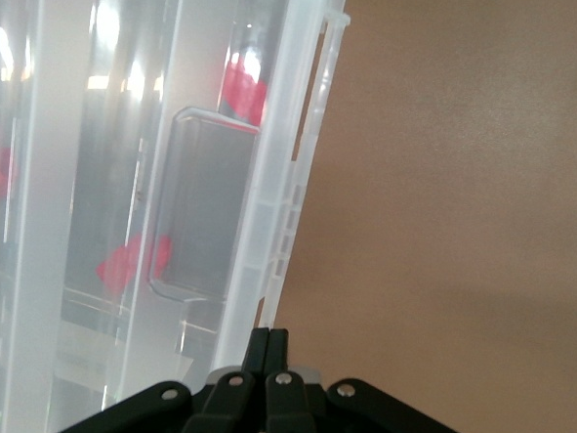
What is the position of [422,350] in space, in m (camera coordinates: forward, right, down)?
(0.328, 0.117, 0.117)

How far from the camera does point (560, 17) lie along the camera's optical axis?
0.27 meters

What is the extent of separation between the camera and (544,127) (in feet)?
0.92

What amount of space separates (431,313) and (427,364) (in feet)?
0.16

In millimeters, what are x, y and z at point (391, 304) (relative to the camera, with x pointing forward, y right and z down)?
(324, 88, 76)

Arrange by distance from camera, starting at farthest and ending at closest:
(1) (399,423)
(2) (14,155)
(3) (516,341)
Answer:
(3) (516,341) > (2) (14,155) > (1) (399,423)

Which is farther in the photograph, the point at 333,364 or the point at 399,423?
the point at 333,364

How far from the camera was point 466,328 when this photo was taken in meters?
0.32

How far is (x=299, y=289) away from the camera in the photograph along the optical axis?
0.34 metres

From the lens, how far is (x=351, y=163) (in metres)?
0.31

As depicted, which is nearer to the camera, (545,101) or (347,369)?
(545,101)

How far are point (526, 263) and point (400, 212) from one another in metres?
0.11

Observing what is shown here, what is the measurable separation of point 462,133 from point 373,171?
0.242 feet

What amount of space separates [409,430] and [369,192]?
232mm

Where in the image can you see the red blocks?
(243, 93)

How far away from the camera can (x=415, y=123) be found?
294 millimetres

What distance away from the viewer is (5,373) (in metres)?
0.26

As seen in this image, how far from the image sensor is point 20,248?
0.819ft
